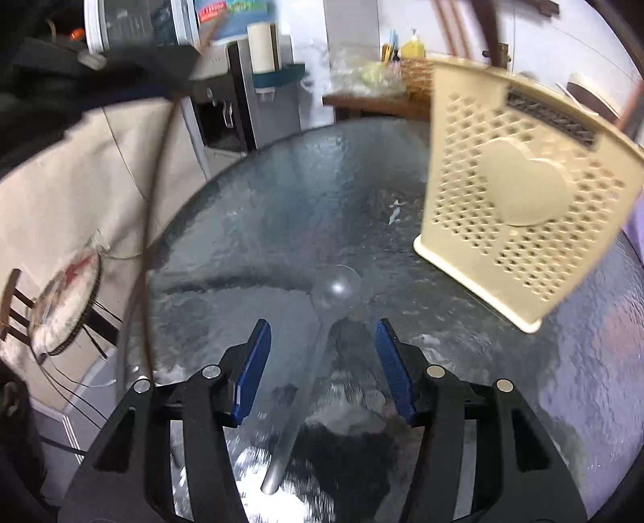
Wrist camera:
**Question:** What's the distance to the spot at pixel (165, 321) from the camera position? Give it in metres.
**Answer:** 0.179 metres

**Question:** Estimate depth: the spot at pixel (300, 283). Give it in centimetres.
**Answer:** 19.6 centimetres

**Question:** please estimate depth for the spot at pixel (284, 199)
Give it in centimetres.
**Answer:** 27.9 centimetres

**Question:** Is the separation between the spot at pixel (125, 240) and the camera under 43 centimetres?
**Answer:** No

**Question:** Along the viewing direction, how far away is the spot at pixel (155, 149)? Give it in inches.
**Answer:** 29.1 inches

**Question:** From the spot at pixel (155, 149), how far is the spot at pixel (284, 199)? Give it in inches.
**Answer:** 33.2 inches

